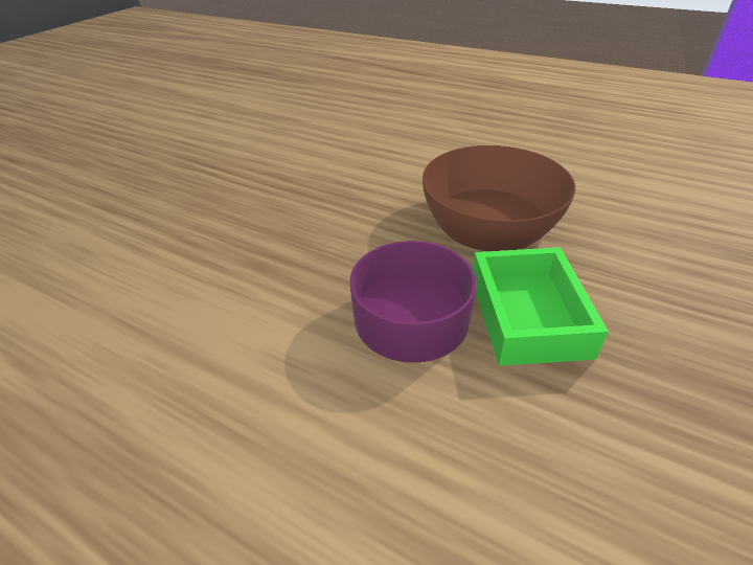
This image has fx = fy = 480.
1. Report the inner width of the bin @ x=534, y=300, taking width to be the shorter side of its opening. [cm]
4.3
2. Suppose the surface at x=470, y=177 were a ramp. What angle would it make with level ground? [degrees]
63
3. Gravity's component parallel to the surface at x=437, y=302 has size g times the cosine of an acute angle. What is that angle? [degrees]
90
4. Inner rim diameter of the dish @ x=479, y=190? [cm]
10.2
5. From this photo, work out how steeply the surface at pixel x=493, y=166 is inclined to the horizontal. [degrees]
69
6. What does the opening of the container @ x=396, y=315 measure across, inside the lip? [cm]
6.6
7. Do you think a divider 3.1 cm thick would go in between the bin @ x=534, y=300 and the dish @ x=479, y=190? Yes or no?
No
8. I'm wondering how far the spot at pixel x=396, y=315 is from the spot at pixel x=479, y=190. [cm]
15.8
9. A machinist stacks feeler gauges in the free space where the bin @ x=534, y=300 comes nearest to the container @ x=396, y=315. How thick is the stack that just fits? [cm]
0.8
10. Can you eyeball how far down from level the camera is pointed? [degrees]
42
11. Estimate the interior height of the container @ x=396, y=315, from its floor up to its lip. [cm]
2.5
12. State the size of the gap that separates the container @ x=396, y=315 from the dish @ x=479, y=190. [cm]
3.2
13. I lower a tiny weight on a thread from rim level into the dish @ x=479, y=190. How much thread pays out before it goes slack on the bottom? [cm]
3.2
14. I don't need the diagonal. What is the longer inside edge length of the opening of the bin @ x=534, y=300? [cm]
6.0
